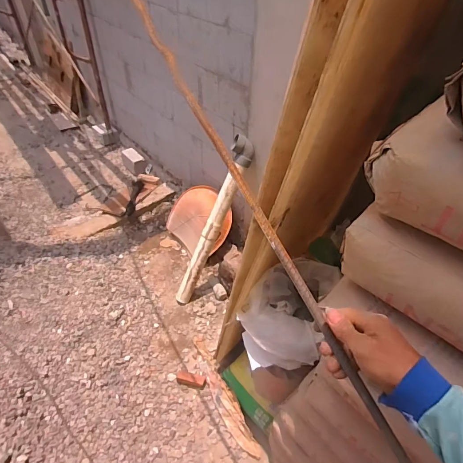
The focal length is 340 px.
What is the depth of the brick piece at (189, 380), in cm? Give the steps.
Endpoints: (175, 376), (206, 383)
Physical span ≈ 14.0 cm
Apparent span = √((206 - 175)² + (383 - 376)²) = 32 px
Distance = focal length · physical span / apparent span = 340 · 14.0 / 32 = 148.8 cm
